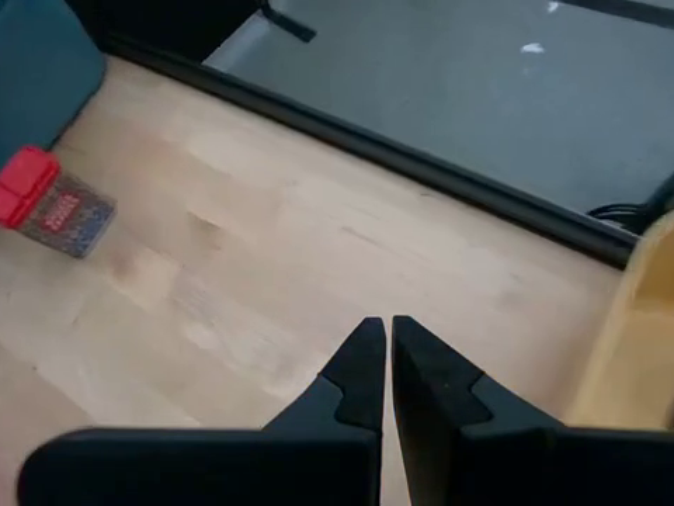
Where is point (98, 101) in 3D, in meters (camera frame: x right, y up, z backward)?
(-0.252, 0.160, -0.483)

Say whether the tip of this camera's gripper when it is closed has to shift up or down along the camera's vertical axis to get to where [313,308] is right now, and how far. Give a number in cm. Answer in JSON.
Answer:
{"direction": "down", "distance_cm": 2.4}

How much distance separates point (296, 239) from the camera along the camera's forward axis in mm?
380

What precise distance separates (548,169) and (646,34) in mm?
523

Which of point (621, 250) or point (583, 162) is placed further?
point (583, 162)

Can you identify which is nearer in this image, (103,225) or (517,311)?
(517,311)

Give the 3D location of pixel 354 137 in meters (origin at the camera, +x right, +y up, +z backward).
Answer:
(0.015, 0.098, -0.385)

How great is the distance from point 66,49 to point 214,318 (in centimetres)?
30.4

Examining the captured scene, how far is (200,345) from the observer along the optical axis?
369 millimetres

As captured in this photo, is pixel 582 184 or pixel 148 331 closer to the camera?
pixel 148 331

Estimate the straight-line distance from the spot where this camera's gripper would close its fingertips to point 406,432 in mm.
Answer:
29

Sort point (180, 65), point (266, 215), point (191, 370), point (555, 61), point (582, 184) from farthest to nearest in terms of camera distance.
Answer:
point (555, 61)
point (582, 184)
point (180, 65)
point (266, 215)
point (191, 370)

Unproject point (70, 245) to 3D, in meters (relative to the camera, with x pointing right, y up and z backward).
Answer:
(-0.237, 0.007, -0.406)

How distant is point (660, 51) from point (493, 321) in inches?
54.47

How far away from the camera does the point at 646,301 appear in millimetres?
298

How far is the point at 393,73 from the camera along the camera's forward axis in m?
1.423

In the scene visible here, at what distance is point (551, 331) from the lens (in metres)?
0.313

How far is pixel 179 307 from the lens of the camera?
384 mm

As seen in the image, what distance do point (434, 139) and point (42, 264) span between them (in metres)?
1.101

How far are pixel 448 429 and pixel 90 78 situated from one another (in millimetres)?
539

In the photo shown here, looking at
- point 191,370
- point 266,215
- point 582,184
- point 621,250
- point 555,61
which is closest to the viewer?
point 621,250

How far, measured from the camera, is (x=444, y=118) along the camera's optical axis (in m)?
1.334

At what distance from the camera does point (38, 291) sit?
42.0cm

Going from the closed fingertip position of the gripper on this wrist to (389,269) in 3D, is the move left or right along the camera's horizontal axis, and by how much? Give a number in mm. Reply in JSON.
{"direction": "right", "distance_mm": 29}

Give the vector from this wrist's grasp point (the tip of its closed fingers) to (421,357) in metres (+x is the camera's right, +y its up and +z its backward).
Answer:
(0.003, 0.001, 0.029)

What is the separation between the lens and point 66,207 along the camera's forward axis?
1.267 ft

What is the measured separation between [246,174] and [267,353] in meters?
0.161
